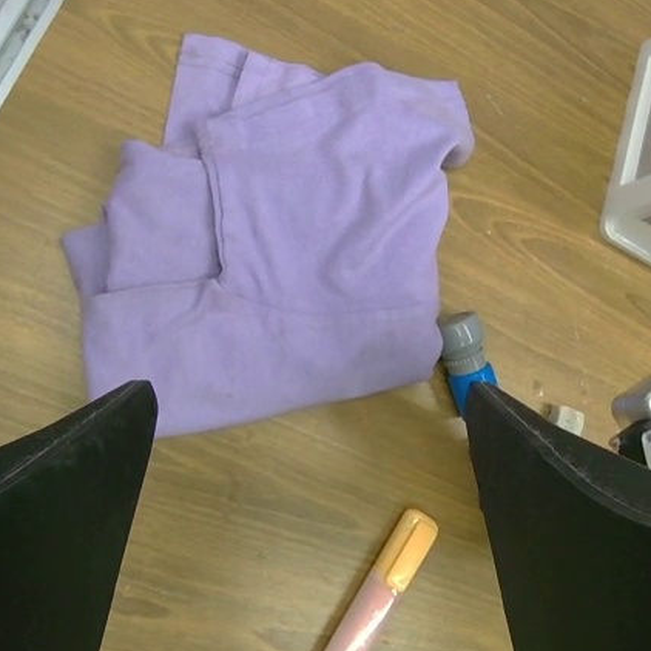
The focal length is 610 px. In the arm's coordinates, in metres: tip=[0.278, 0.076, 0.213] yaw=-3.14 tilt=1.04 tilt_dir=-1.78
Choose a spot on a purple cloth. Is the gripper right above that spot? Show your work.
Purple cloth: pixel (256, 276)
Going straight down, the gripper lands at: (210, 396)
Error right in the picture ≈ 0.022 m
Error up in the picture ≈ 0.062 m
Picture right, in the arm's axes = (cos(yaw), sin(yaw)) = (cos(-3.14), sin(-3.14)) = (-1.000, -0.002)
Picture up, in the arm's axes = (-sin(yaw), cos(yaw)) = (0.002, -1.000)
Move = error right × picture right + error up × picture up = 0.022 × (-1.000, -0.002) + 0.062 × (0.002, -1.000) = (-0.022, -0.062) m
Target = tip + move = (0.278, 0.076) + (-0.022, -0.062) = (0.256, 0.014) m
Distance to move = √((-0.022)² + (-0.062)²) = 0.066 m
Lined up (within 0.02 m)? 0.066 ≥ 0.02, so no
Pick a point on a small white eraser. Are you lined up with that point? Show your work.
Small white eraser: pixel (565, 412)
Going straight down, the gripper lands at: (210, 396)
Error right in the picture ≈ 0.235 m
Error up in the picture ≈ -0.012 m
Picture right, in the arm's axes = (cos(yaw), sin(yaw)) = (cos(-3.14), sin(-3.14)) = (-1.000, -0.002)
Picture up, in the arm's axes = (-sin(yaw), cos(yaw)) = (0.002, -1.000)
Move = error right × picture right + error up × picture up = 0.235 × (-1.000, -0.002) + (-0.012) × (0.002, -1.000) = (-0.235, 0.012) m
Target = tip + move = (0.278, 0.076) + (-0.235, 0.012) = (0.043, 0.088) m
Distance to move = √((-0.235)² + 0.012²) = 0.235 m
Lined up (within 0.02 m)? 0.235 ≥ 0.02, so no
